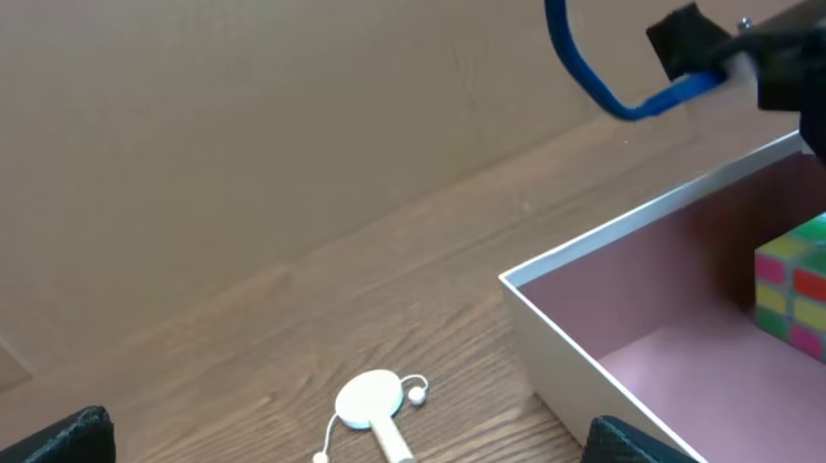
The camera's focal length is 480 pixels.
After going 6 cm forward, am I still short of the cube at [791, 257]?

yes

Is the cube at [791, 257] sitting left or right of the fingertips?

right

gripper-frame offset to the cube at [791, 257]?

right by 21.8 cm; down by 3.1 cm; forward by 14.4 cm

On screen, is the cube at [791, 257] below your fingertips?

no

